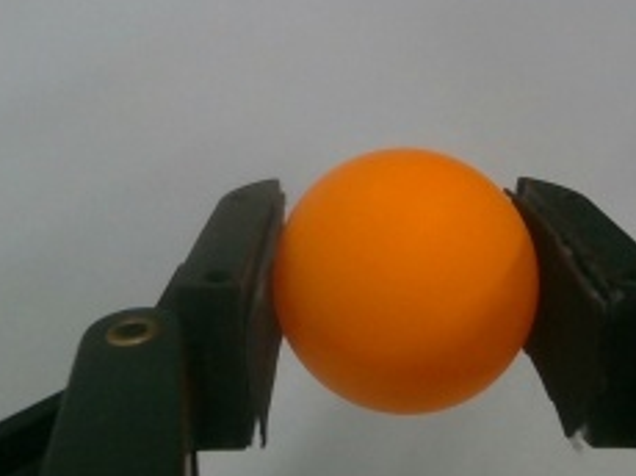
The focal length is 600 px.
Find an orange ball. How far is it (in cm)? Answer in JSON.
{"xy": [407, 275], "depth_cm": 6.8}
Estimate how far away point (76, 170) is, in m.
0.21
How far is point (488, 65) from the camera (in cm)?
30.3
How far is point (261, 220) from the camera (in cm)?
8.6
